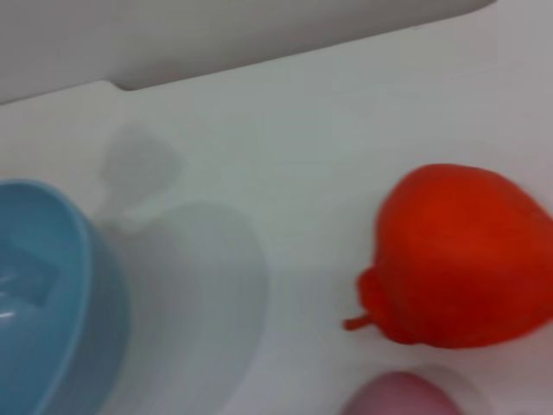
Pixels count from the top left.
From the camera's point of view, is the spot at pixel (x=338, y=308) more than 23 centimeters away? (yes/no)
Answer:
Yes
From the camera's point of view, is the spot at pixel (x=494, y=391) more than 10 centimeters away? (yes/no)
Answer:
Yes
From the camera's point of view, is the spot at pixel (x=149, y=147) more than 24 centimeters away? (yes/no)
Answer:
Yes
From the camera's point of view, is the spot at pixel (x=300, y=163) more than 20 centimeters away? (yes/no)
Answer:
Yes
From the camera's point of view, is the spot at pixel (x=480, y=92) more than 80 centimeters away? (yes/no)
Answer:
No
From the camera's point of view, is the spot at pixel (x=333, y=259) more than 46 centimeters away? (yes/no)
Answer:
No
